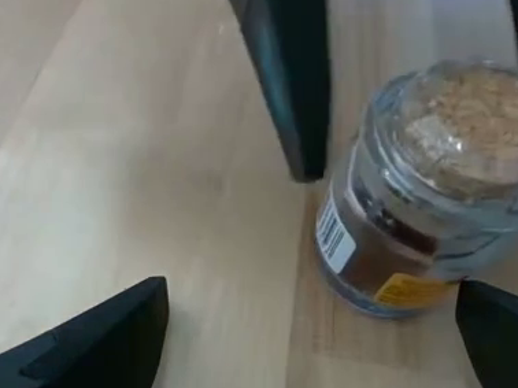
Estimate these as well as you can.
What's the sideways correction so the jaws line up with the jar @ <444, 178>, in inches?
right 0.8 inches
